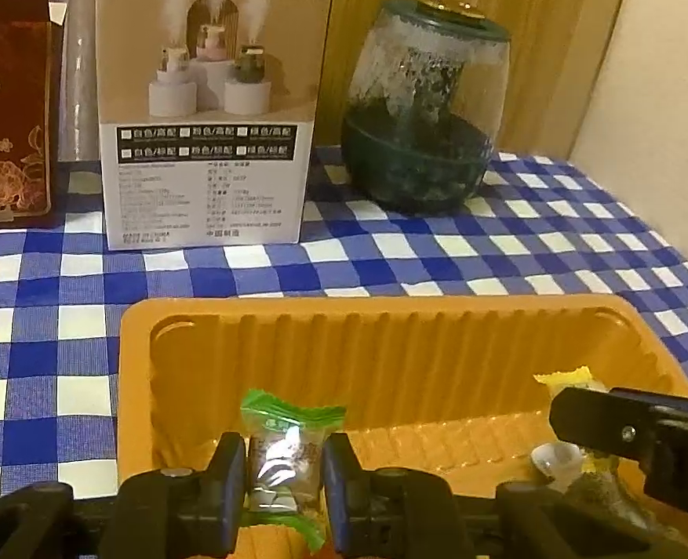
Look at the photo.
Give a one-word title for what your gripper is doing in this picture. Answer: Grasping
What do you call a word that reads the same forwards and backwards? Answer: A palindrome
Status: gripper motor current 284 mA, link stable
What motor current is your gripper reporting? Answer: 284 mA
Pixel x=677, y=430: less than 70 mm from camera? Answer: no
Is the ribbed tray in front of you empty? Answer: No, there are small items in it.
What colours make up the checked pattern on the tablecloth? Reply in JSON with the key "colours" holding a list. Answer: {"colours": ["blue", "white"]}
